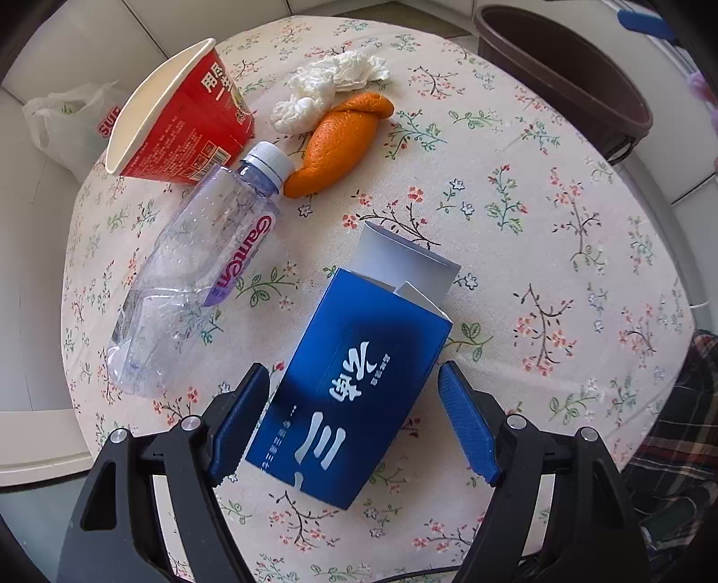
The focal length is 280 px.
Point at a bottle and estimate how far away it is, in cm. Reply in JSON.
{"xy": [220, 225], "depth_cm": 13.2}
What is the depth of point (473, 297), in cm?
15.2
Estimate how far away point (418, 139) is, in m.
0.17
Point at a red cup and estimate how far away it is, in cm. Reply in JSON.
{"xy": [188, 118], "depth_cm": 13.2}
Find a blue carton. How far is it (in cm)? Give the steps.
Position in the image: (365, 357)
Edges: (293, 356), (408, 413)
Size in pixels = sqrt((408 - 293)**2 + (413 - 356)**2) = 128 px
Real size ~ 5.6 cm
Depth = focal length * real size / size in pixels = 280 * 5.6 / 128 = 12.2 cm
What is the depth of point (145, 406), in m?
0.17
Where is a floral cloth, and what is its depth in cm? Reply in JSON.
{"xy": [564, 304], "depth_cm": 14.2}
